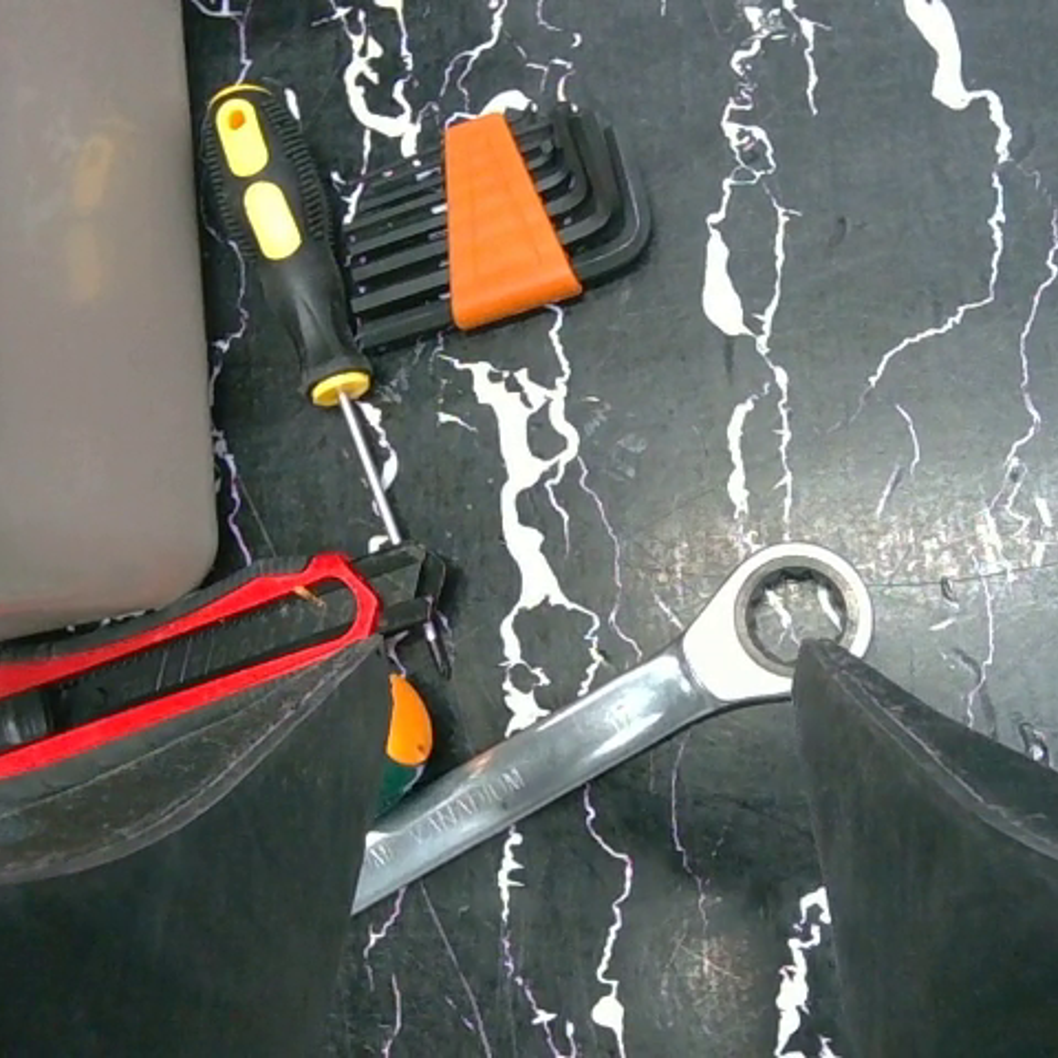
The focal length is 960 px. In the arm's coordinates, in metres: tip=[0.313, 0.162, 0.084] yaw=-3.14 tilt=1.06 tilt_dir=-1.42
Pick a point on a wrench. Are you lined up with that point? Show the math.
Wrench: pixel (713, 673)
Going straight down, the gripper lands at: (664, 673)
Error right in the picture: about 0.011 m
Error up in the picture: about -0.001 m
Picture right, in the arm's axes = (cos(yaw), sin(yaw)) = (cos(-3.14), sin(-3.14)) = (-1.000, -0.002)
Picture up, in the arm's axes = (-sin(yaw), cos(yaw)) = (0.002, -1.000)
Move = error right * picture right + error up * picture up = 0.011 * (-1.000, -0.002) + (-0.001) * (0.002, -1.000) = (-0.011, 0.001) m
New position = tip + move = (0.313, 0.162) + (-0.011, 0.001) = (0.302, 0.163) m
Distance to move = sqrt((-0.011)^2 + 0.001^2) = 0.011 m
Lined up (within 0.02 m)? 0.011 < 0.02, so yes
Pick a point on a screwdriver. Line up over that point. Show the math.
Screwdriver: pixel (258, 166)
Going straight down, the gripper lands at: (664, 673)
Error right in the picture: about -0.093 m
Error up in the picture: about 0.123 m
Picture right, in the arm's axes = (cos(yaw), sin(yaw)) = (cos(-3.14), sin(-3.14)) = (-1.000, -0.002)
Picture up, in the arm's axes = (-sin(yaw), cos(yaw)) = (0.002, -1.000)
Move = error right * picture right + error up * picture up = -0.093 * (-1.000, -0.002) + 0.123 * (0.002, -1.000) = (0.093, -0.123) m
New position = tip + move = (0.313, 0.162) + (0.093, -0.123) = (0.406, 0.039) m
Distance to move = sqrt(0.093^2 + (-0.123)^2) = 0.154 m
Lined up before moving (within 0.02 m)? 0.154 >= 0.02, so no
